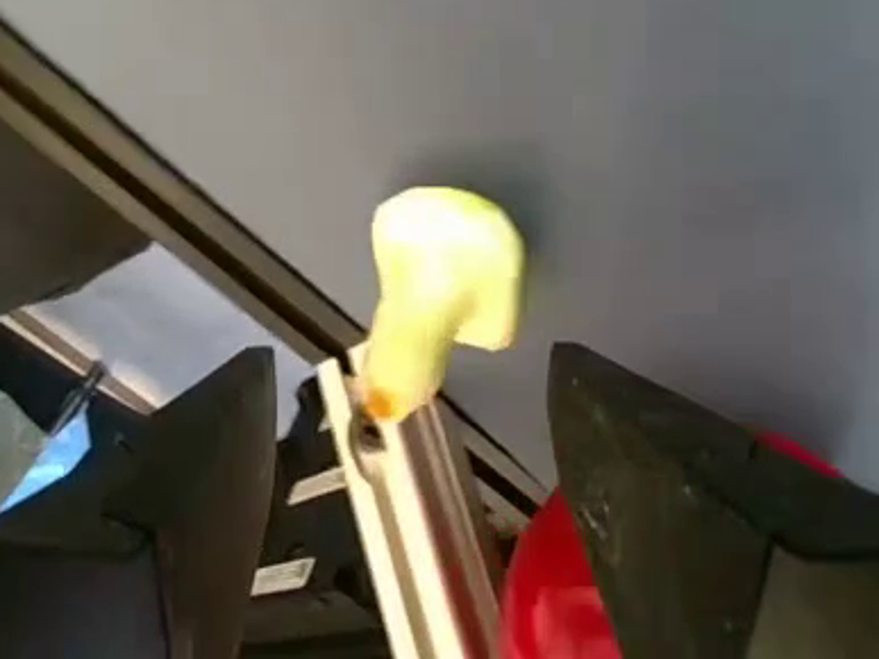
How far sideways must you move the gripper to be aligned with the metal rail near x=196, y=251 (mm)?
left 42

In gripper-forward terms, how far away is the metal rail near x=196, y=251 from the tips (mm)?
41

